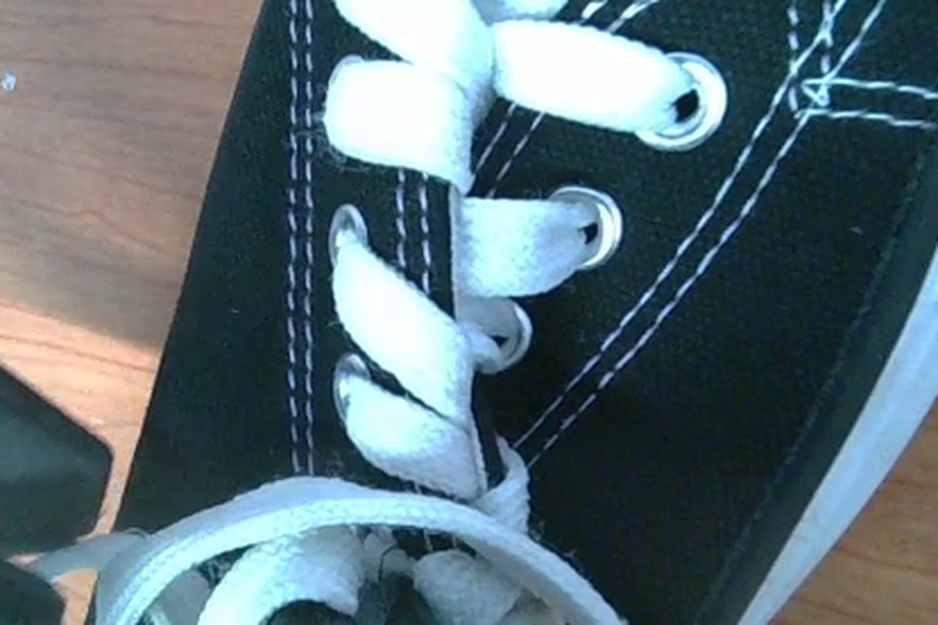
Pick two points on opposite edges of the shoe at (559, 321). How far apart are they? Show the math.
Real span ~ 8.7 cm
Edge pixels: (209, 190), (900, 450)
Span in the image = sqrt((900 - 209)**2 + (450 - 190)**2) = 738 px
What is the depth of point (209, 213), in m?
0.121
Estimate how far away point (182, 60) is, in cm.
16.4
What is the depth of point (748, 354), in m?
0.087
